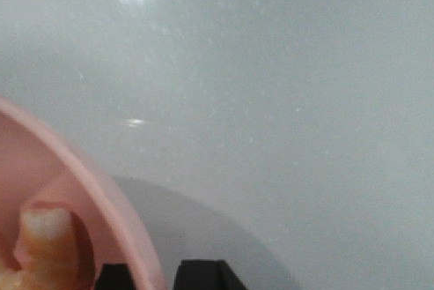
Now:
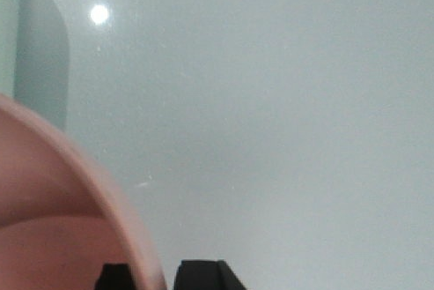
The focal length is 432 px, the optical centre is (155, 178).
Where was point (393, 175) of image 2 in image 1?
out of view
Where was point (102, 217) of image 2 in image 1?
moved
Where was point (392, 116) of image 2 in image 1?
out of view
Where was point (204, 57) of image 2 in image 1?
out of view
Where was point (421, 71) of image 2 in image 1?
out of view
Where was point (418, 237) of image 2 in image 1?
out of view
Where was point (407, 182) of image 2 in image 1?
out of view
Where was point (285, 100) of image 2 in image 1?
out of view
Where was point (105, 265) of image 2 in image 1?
on the gripper
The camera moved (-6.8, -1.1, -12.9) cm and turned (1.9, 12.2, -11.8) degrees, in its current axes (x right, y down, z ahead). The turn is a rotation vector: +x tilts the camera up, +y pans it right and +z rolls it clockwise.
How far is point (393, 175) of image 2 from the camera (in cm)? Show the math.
Match in image 1: out of view, so can't triangulate
Depth: about 25.4 cm
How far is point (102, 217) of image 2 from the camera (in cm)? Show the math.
Match in image 1: it moved, so can't triangulate
Depth: about 14.6 cm
